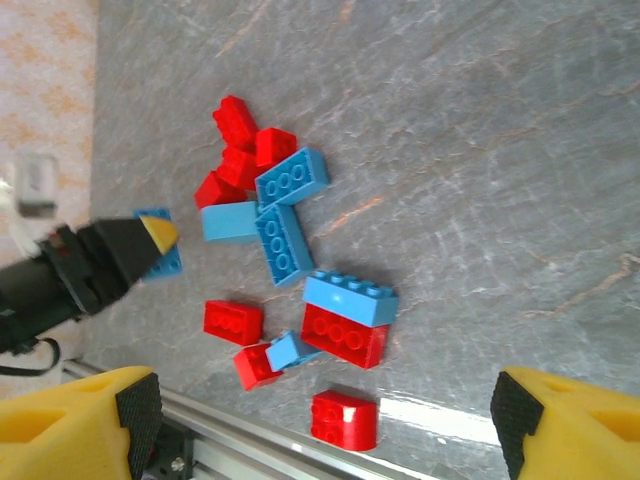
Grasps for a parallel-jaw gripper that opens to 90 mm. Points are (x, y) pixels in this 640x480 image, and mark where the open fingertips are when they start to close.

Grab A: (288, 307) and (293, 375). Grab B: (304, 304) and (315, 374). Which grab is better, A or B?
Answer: B

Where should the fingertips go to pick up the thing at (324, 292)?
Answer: [[337, 262], [340, 360]]

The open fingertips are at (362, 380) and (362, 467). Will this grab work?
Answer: Yes

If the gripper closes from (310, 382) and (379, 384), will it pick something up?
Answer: No

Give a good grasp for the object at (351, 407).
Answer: [[345, 453], [347, 383]]

